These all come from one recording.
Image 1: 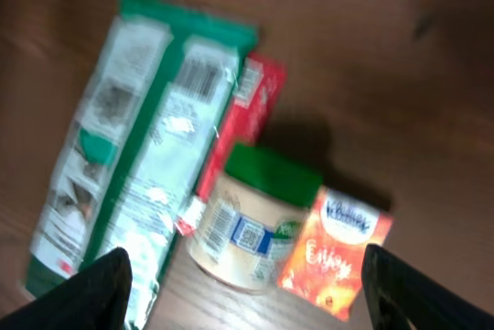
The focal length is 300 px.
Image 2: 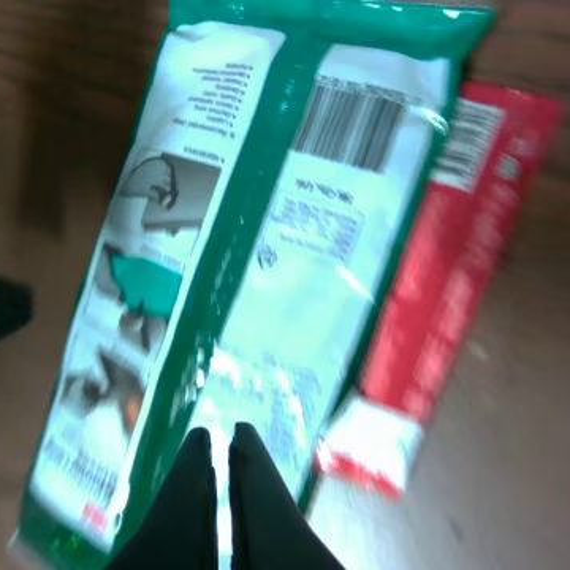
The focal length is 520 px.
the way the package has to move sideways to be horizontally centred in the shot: left.
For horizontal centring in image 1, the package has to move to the left.
